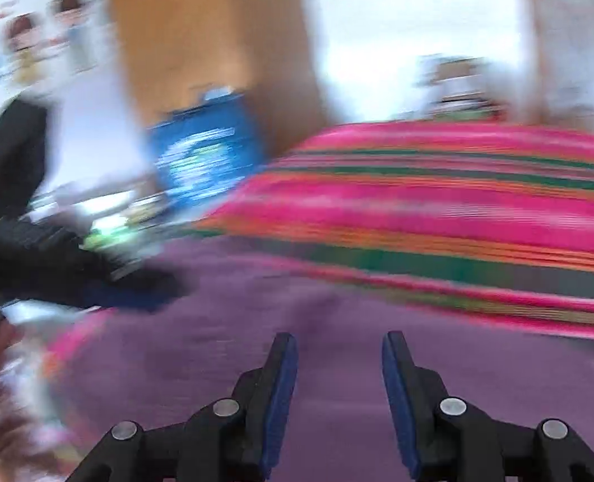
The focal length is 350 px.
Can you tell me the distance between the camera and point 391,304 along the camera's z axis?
8.90 inches

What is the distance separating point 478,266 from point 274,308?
17.1 centimetres

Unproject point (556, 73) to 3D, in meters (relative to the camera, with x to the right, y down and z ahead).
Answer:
(1.165, -0.803, 1.112)

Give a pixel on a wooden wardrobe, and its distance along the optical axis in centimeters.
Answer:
(209,4), 101.0 centimeters

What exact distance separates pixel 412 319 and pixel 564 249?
17.3 cm

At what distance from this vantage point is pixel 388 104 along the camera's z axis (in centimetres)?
146.5

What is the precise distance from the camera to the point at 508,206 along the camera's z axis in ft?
1.045

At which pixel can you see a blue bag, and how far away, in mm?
(204, 155), 850 mm

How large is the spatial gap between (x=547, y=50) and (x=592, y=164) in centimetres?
102.1

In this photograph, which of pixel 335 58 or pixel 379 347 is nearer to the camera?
pixel 379 347

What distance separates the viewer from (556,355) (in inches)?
5.73

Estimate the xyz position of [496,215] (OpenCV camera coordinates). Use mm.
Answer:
(205, -28, 313)

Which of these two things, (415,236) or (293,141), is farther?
(293,141)

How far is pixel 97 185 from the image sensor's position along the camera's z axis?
4.869ft

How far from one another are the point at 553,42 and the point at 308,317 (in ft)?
5.584

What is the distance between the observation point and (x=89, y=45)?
1272 mm

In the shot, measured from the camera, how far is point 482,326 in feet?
0.618

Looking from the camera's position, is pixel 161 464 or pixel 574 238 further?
pixel 574 238

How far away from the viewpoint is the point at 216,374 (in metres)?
0.200
